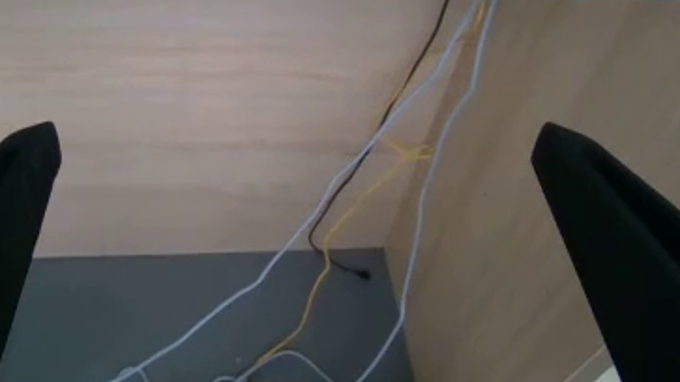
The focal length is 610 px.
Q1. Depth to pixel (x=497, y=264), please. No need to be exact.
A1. Approx. 86 cm

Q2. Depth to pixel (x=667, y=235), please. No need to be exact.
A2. Approx. 11 cm

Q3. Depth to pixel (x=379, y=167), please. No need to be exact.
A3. Approx. 110 cm

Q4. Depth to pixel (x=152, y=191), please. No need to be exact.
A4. Approx. 106 cm

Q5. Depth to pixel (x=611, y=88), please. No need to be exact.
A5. Approx. 64 cm

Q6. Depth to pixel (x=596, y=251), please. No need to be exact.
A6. Approx. 12 cm

